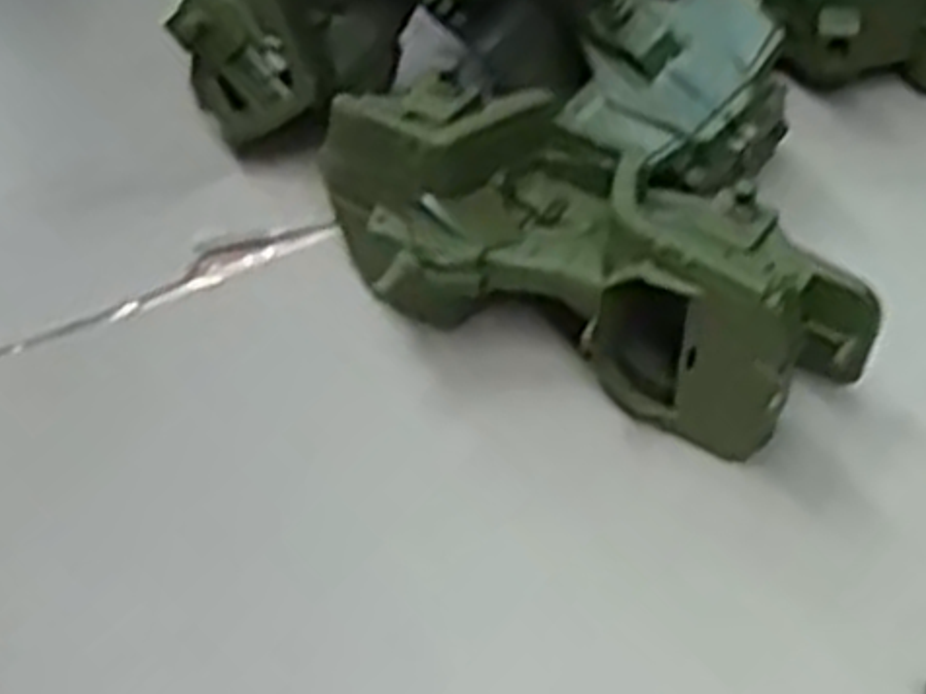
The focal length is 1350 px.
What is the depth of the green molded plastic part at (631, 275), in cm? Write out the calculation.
Endpoints: (325, 135), (859, 377)
Actual size ≈ 19.2 cm
Size in pixels = sqrt((859 - 325)^2 + (377 - 135)^2) = 586 px
Depth = focal length * actual size / size in pixels = 1350 * 19.2 / 586 = 44.2 cm
